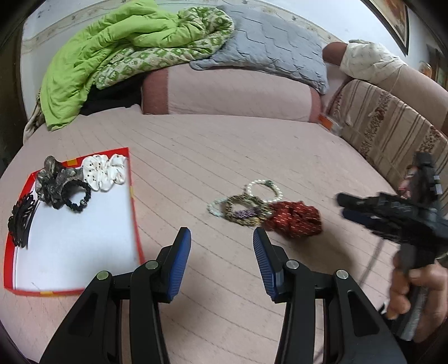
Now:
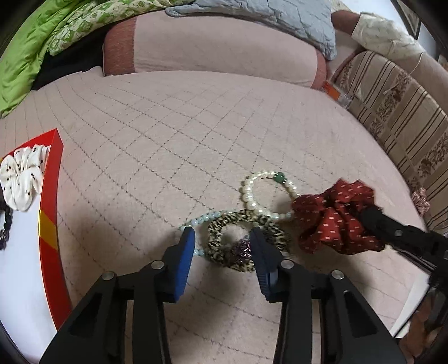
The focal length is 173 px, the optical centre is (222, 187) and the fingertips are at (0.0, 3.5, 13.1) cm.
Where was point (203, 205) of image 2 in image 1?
[223, 194]
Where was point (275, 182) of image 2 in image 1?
[266, 186]
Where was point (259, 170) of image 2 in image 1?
[256, 179]
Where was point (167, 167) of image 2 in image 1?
[203, 176]
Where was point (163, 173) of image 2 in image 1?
[201, 178]
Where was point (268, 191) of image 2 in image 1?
[261, 190]
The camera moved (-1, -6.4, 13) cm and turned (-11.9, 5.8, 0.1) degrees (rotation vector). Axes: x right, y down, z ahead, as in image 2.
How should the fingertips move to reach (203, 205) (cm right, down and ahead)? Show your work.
Same point in image 1: (223, 194)
Lens distortion: small
Without the rotation = (223, 194) rotated by (11.9, -5.8, -0.1) degrees = (205, 158)
Shift in y = 158 - 205 = -47 px
Pixels from centre = 158 - 187 = -29 px
Depth = (focal length · move down - pixels from centre · move ahead) / shift = (173 · (-6.4) - (-29) · 13) / (-47) = (-1107.2 - (-377)) / (-47) = -730.2 / (-47) = 15.5 cm
Right of the camera = (x - centre x) · depth / focal length = (203 - 222) · 15.5 / 173 = -1.7 cm
Down from the camera = (y - centre y) · depth / focal length = (205 - 187) · 15.5 / 173 = 1.6 cm
From the fingertips = (right, down, depth) - fingertips = (-1.7, 1.6, 15.5) - (0.0, 3.5, 13.1) = (-1.7, -1.9, 2.4) cm
Between the fingers? no
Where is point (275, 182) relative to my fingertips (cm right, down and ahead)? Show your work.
Same point in image 1: (266, 186)
Lens distortion: small
Without the rotation = (266, 186) rotated by (11.9, -5.8, -0.1) degrees = (248, 150)
Shift in y = 150 - 182 = -32 px
Pixels from centre = 150 - 187 = -37 px
Depth = (focal length · move down - pixels from centre · move ahead) / shift = (173 · (-6.4) - (-37) · 13) / (-32) = (-1107.2 - (-481)) / (-32) = -626.2 / (-32) = 19.6 cm
Right of the camera ≈ 6.3 cm
Down from the camera ≈ -0.5 cm
From the fingertips = (right, down, depth) - fingertips = (6.3, -0.5, 19.6) - (0.0, 3.5, 13.1) = (6.3, -4.0, 6.5) cm
Between the fingers? no
